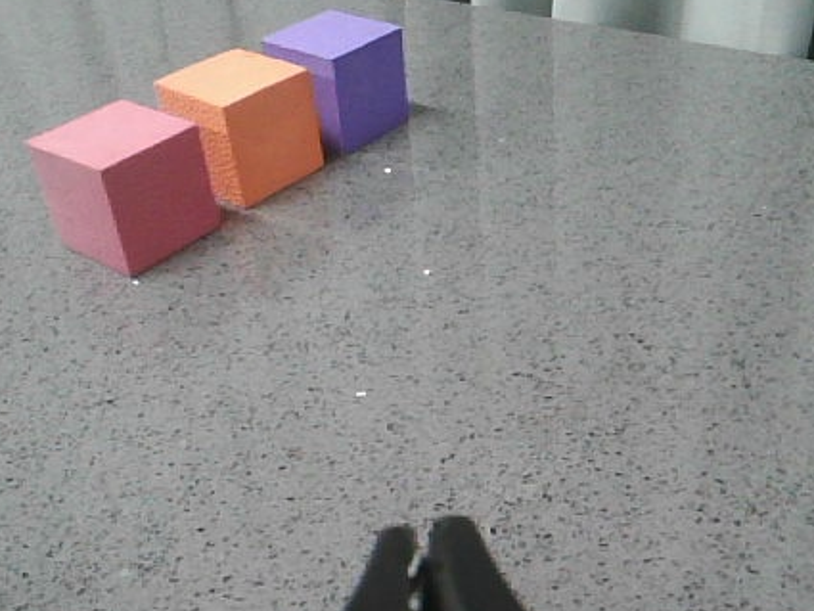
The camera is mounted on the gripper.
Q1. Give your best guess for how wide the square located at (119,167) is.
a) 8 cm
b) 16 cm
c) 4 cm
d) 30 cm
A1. a

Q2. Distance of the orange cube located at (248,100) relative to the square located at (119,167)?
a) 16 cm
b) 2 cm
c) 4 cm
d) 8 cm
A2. d

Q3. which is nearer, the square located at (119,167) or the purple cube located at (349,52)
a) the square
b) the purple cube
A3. a

